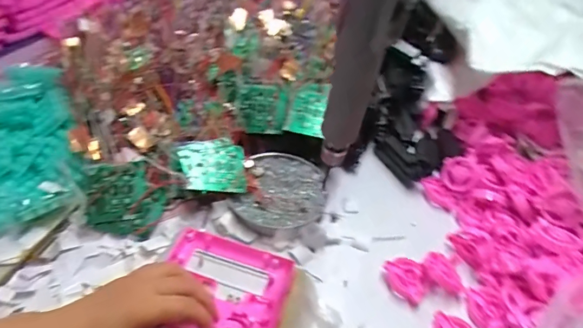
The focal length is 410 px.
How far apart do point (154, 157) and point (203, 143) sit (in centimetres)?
6.5

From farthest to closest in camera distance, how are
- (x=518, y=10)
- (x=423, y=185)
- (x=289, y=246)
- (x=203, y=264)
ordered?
(x=518, y=10) → (x=423, y=185) → (x=289, y=246) → (x=203, y=264)

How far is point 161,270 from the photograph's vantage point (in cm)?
37.8

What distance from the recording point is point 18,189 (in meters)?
0.477

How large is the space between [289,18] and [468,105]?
1.054ft

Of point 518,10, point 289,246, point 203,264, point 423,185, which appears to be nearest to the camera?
point 203,264

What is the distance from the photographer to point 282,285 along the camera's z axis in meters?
0.427

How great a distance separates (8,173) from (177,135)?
202mm

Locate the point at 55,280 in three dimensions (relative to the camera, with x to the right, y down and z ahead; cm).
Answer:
(-25.9, 12.8, 44.4)

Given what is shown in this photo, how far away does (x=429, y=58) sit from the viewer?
27.35 inches

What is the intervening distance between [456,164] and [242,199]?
1.020 ft

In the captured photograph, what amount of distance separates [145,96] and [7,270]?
25.2 cm

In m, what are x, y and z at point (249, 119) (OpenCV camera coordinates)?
(-0.061, -0.064, 0.591)

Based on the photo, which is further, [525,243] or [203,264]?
[525,243]

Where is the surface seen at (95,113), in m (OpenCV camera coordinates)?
(-0.246, -0.064, 0.510)

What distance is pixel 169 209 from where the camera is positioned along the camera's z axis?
0.521 meters

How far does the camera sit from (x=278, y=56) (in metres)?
0.601

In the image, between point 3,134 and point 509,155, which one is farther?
point 509,155

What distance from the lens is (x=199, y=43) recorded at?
592 millimetres

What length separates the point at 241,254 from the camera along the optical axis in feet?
1.481

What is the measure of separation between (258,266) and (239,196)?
118 millimetres

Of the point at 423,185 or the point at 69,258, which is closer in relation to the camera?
the point at 69,258

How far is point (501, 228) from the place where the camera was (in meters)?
0.510
